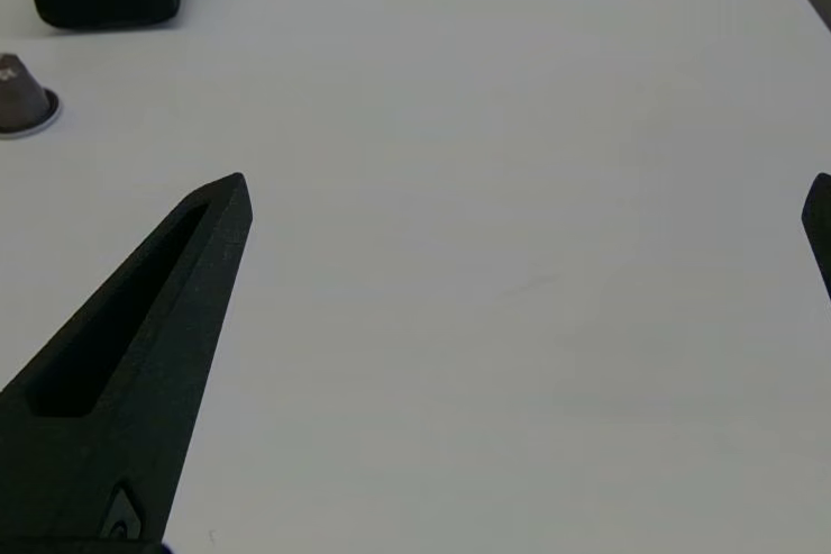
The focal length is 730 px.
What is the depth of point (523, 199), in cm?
30.9
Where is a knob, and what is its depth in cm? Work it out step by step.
Pixel: (10, 96)
Edges: (9, 53), (23, 133)
Size in pixels = √((23 − 9)² + (133 − 53)²) = 81 px
True size ≈ 3.5 cm
Depth = focal length × true size / size in pixels = 730 × 3.5 / 81 = 31.5 cm
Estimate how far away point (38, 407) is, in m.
0.080
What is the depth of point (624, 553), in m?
0.207
